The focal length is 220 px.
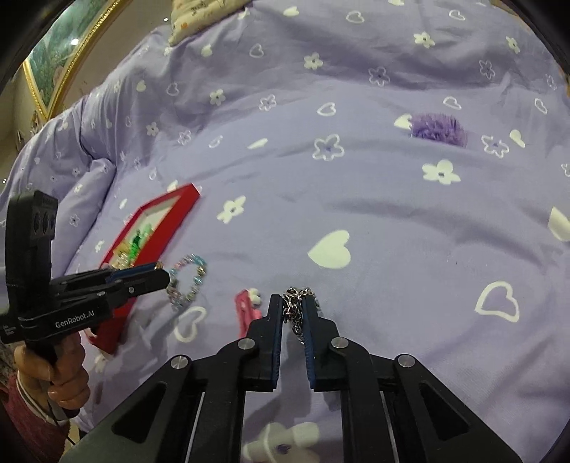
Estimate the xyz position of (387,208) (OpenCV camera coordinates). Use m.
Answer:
(0.085, -0.031, 0.177)

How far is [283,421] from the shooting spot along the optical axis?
0.10 metres

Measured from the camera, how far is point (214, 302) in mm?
183

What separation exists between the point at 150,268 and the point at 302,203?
167 mm

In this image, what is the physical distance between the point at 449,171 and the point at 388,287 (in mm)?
146

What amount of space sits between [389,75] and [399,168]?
26.5 centimetres

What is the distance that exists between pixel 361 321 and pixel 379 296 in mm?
21

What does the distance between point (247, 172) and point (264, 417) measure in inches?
11.62

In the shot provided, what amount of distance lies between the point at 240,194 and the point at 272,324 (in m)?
0.22

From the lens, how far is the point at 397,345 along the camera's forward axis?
108 millimetres

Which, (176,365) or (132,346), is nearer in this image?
(176,365)

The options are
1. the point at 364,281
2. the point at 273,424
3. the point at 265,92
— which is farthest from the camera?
the point at 265,92

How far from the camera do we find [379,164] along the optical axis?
0.707 feet

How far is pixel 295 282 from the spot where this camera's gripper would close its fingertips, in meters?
0.04

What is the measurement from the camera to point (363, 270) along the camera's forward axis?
0.15 m

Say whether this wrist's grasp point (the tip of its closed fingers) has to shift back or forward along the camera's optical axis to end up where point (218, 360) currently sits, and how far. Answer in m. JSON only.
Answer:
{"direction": "back", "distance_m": 0.064}

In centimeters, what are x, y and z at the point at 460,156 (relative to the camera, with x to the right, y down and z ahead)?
(18.5, -9.5, 17.0)

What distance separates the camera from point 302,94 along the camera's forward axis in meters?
0.37

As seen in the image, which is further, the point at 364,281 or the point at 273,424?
the point at 364,281

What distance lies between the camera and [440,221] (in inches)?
5.81

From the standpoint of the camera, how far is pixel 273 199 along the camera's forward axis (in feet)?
0.80

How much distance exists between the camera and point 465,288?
110 mm

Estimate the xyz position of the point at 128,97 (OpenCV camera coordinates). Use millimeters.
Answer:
(-502, -456, 423)

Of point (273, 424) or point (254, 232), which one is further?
point (254, 232)

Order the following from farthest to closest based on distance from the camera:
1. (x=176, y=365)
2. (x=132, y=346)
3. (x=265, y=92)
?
(x=265, y=92), (x=132, y=346), (x=176, y=365)

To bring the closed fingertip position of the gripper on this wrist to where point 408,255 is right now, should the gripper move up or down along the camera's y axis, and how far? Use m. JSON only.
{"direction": "up", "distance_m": 0.028}

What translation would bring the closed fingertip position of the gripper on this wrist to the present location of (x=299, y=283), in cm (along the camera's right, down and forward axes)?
(0.6, -0.6, 3.8)
